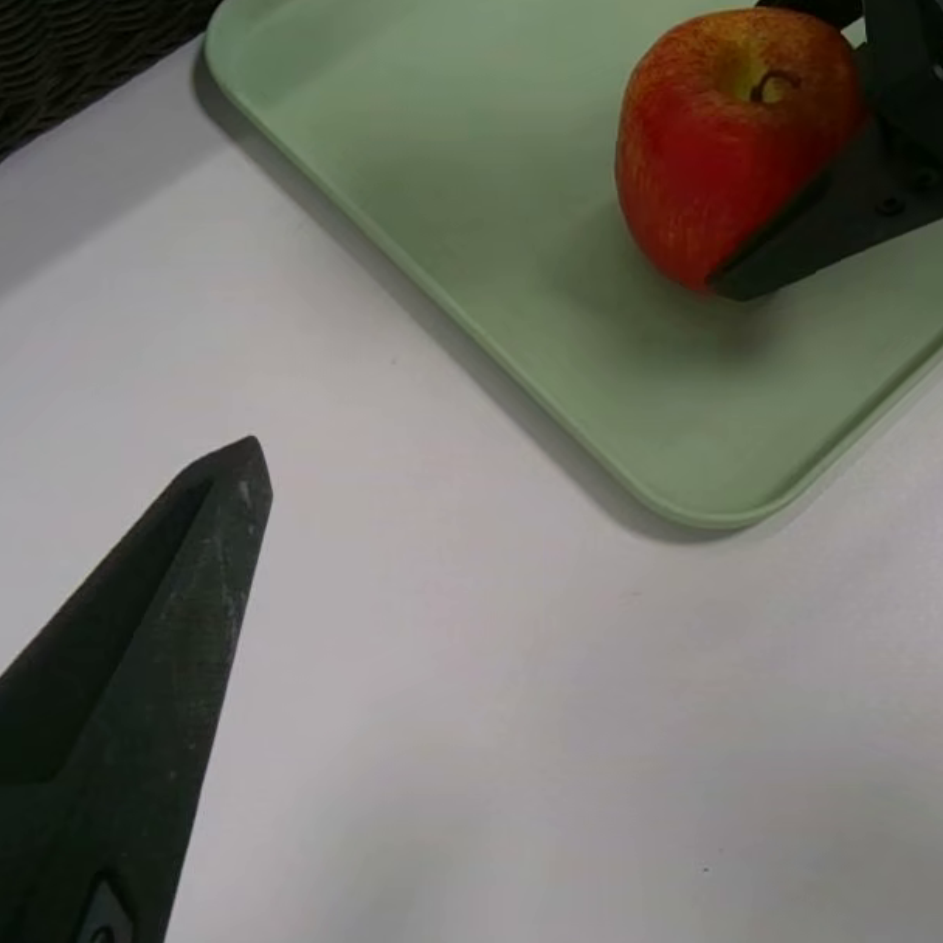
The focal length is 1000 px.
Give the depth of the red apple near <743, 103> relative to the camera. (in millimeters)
About 270 mm.
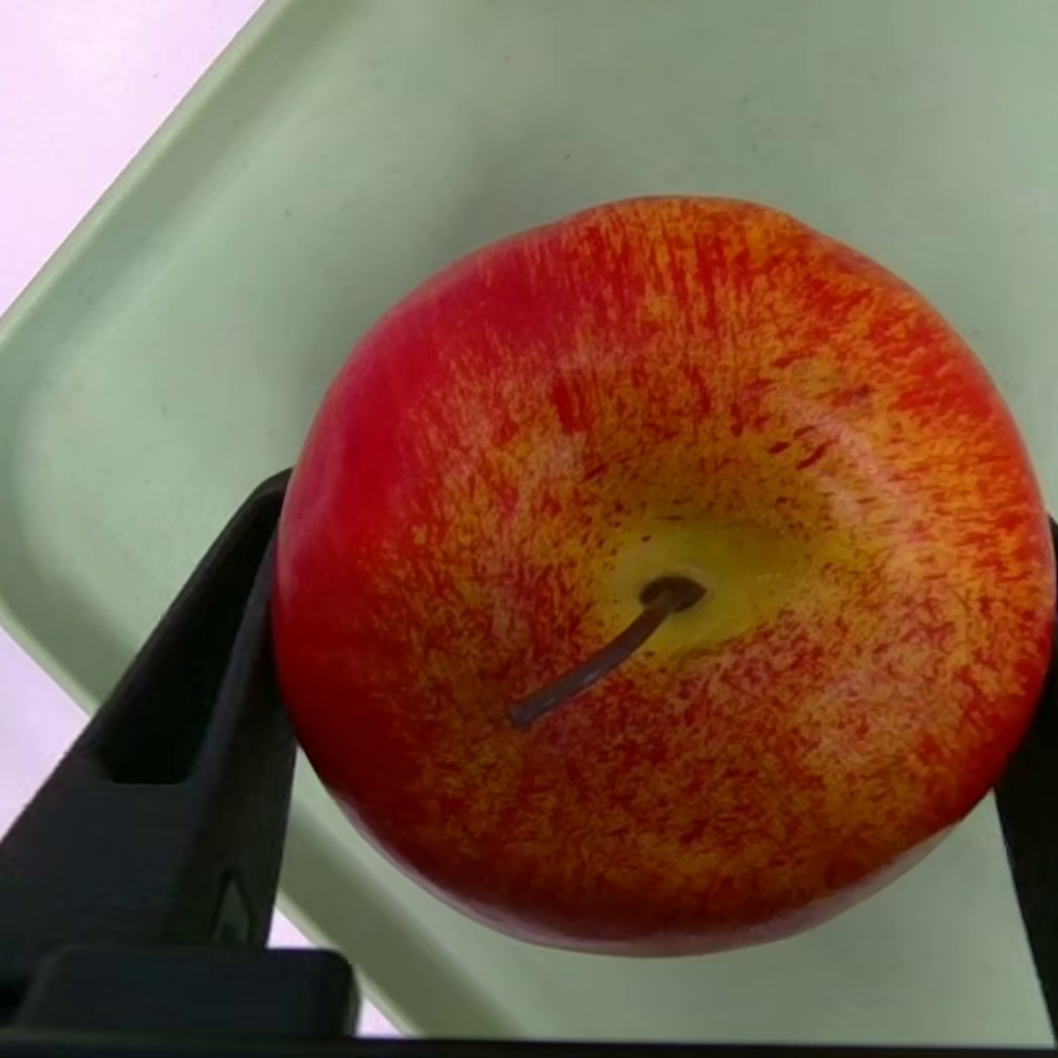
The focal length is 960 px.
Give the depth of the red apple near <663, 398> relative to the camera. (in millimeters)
About 69 mm.
